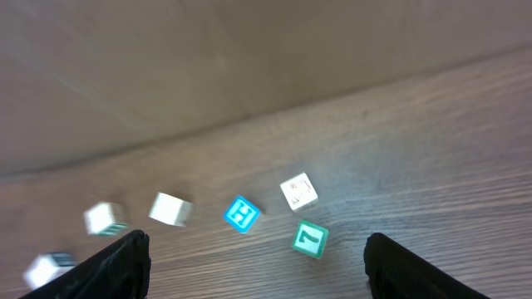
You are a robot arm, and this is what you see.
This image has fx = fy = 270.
I need to move sideways to line up with the whitish cube at (298,189), and the move is 4 cm right.
Laterally, the letter cube at (104,216) lies away from the gripper tips by 20 cm left.
Along the tool axis, the letter cube at (104,216) sits beyond the tool tip by 19 cm.
The approach depth from the fingertips to the whitish cube at (298,189) is about 17 cm.
